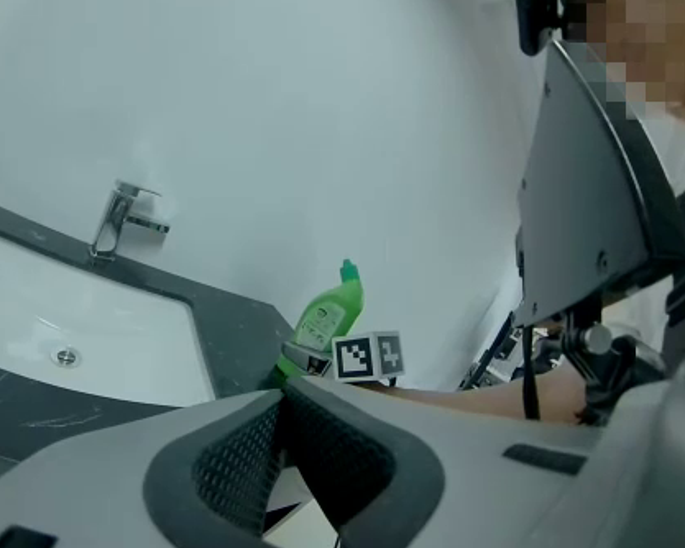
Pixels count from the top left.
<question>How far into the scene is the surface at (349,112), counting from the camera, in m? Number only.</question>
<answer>0.722</answer>
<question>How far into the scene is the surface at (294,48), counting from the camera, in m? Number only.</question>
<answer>0.529</answer>
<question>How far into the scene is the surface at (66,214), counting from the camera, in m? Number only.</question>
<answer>0.327</answer>
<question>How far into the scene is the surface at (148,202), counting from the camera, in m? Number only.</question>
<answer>0.452</answer>
